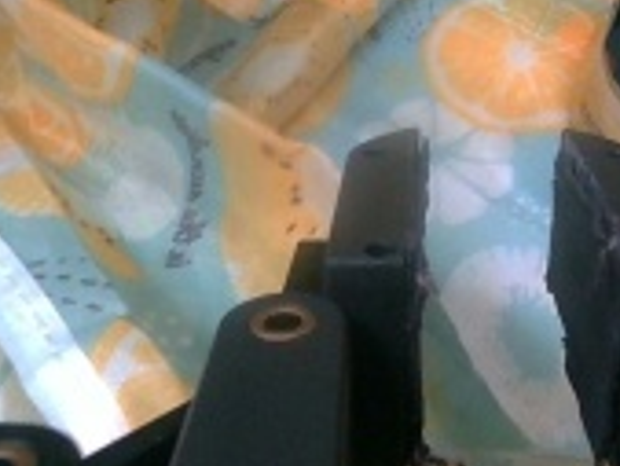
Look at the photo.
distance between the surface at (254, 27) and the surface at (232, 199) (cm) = 10.0
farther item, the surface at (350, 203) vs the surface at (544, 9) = surface at (544, 9)
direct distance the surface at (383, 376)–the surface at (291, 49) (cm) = 14.3
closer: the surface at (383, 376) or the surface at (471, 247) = surface at (383, 376)
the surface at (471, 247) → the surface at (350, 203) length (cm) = 10.7
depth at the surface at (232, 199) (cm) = 14.1
